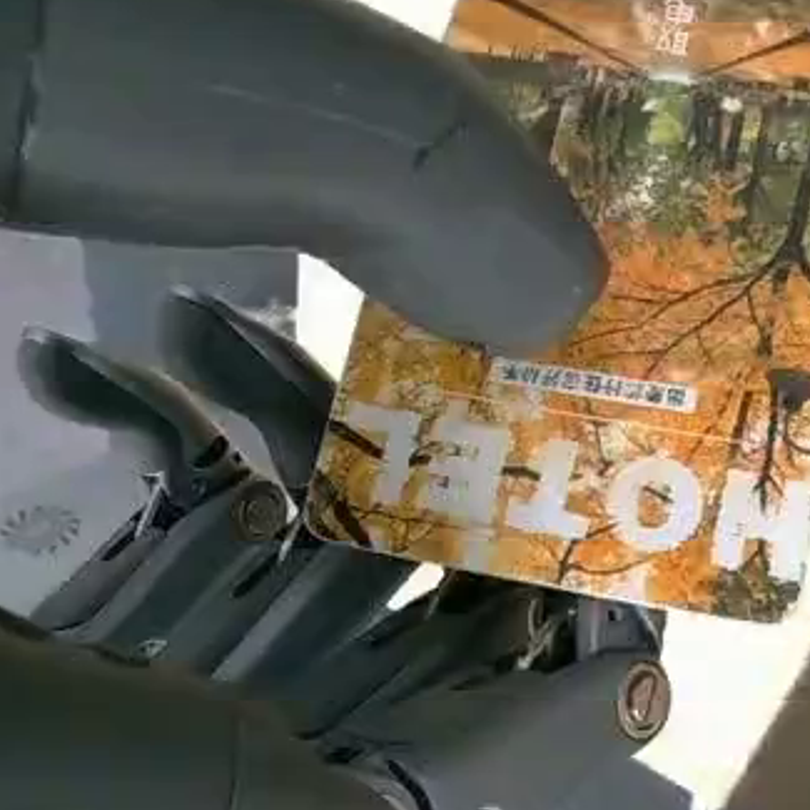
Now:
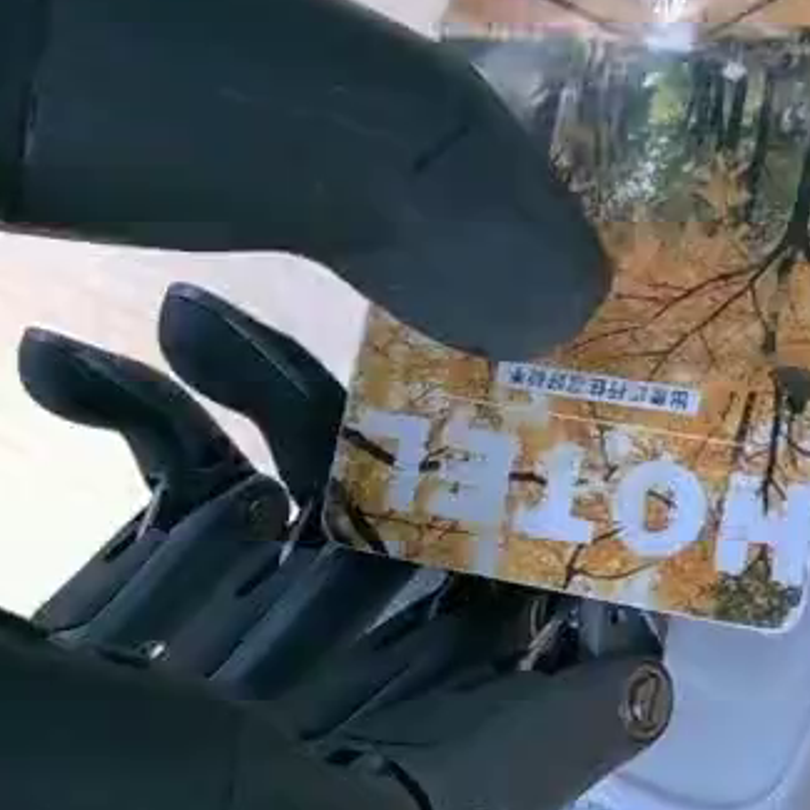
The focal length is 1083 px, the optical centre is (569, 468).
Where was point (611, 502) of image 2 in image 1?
moved
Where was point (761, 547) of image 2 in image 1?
moved
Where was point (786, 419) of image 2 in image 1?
moved
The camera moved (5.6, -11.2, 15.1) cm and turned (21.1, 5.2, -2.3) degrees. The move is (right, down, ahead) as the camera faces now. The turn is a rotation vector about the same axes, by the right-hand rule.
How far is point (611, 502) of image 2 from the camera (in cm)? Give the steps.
Match in image 1: it moved, so can't triangulate
Depth: about 11.9 cm
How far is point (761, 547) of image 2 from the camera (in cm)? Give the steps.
Match in image 1: it moved, so can't triangulate
Depth: about 11.4 cm
